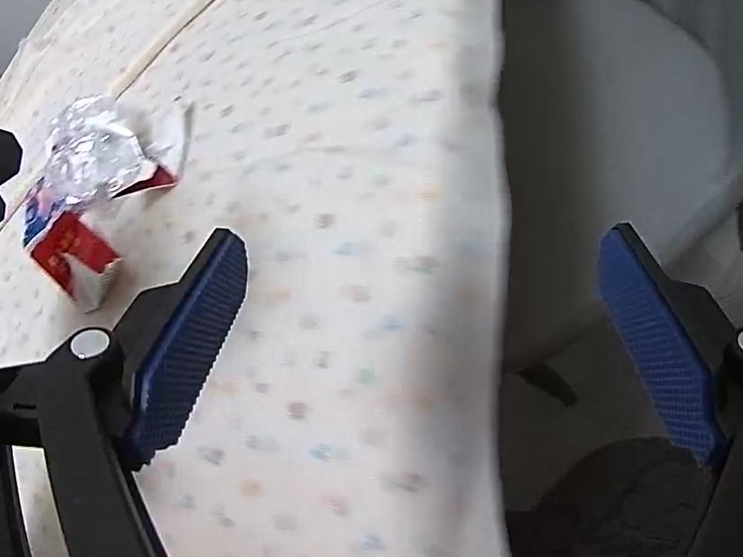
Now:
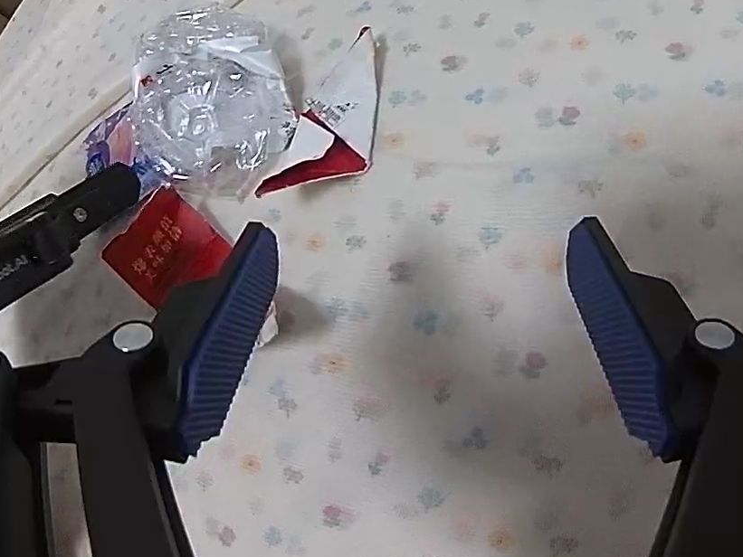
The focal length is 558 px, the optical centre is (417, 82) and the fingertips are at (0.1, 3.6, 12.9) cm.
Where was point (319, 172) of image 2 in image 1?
[150, 188]
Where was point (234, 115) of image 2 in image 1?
[108, 163]
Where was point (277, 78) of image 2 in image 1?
[132, 136]
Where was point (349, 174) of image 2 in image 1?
[166, 186]
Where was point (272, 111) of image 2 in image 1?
[130, 158]
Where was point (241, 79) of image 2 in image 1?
[109, 139]
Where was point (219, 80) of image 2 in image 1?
[97, 142]
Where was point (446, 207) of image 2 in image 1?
[214, 196]
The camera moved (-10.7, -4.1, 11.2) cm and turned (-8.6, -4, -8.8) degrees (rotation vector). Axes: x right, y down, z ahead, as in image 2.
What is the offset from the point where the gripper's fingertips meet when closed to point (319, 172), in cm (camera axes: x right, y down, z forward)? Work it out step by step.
Match in image 1: (150, 188)
Lens distortion: too large to triangulate
Estimated depth ≈ 21.0 cm
Right of the camera ≈ -3.8 cm
Down from the camera ≈ 3.5 cm
Offset = (right, down, depth) - fingertips = (-3.8, 3.5, 21.0) - (0.1, 3.6, 12.9) = (-3.9, -0.1, 8.1) cm
If I closed now, would that point be between the fingertips? no
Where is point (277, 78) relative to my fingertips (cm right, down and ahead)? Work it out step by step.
Match in image 1: (132, 136)
Lens distortion: too large to triangulate
Estimated depth ≈ 23.9 cm
Right of the camera ≈ -6.2 cm
Down from the camera ≈ -0.2 cm
Offset = (right, down, depth) - fingertips = (-6.2, -0.2, 23.9) - (0.1, 3.6, 12.9) = (-6.3, -3.8, 11.0) cm
If I closed now, would that point be between the fingertips? no
